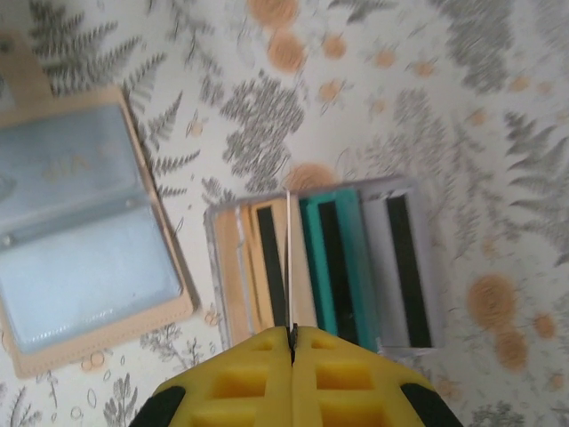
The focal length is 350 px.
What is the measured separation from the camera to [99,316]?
207mm

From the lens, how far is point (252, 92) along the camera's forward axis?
251mm

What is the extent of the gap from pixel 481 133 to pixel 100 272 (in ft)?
1.011

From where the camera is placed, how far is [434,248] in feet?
0.888

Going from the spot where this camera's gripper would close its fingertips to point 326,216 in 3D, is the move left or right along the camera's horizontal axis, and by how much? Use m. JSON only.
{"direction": "right", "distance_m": 0.022}

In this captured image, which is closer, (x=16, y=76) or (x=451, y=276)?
(x=16, y=76)

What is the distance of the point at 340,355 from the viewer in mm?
73

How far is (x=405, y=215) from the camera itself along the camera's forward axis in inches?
7.66

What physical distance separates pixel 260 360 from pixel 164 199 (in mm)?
181

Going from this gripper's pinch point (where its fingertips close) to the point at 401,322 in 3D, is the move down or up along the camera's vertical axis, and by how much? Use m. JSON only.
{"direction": "down", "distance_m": 0.027}

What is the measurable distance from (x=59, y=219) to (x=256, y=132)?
0.138 m

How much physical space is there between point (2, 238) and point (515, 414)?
38.3 centimetres

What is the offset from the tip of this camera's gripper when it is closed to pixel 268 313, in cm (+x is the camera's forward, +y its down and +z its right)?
(11.0, 2.3, -1.2)

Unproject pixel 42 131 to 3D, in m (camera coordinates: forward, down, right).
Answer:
(0.213, -0.051, -0.152)

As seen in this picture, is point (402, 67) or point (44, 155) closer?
point (44, 155)

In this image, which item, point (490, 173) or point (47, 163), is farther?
point (490, 173)

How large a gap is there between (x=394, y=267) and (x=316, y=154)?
0.338ft

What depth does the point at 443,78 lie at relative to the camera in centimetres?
28.9

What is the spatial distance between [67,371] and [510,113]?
38.9 cm

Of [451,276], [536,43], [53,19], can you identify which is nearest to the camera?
[53,19]

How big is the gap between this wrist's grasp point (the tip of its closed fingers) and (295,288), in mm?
99

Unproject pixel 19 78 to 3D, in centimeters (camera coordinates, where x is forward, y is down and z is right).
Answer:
(21.8, -8.5, -17.1)

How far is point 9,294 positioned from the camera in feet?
0.652

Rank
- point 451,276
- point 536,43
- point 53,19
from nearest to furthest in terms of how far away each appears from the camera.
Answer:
1. point 53,19
2. point 451,276
3. point 536,43

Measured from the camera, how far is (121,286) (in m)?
0.210

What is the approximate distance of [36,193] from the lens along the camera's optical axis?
0.678 ft

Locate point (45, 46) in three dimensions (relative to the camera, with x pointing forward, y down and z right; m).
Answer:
(0.224, -0.109, -0.157)
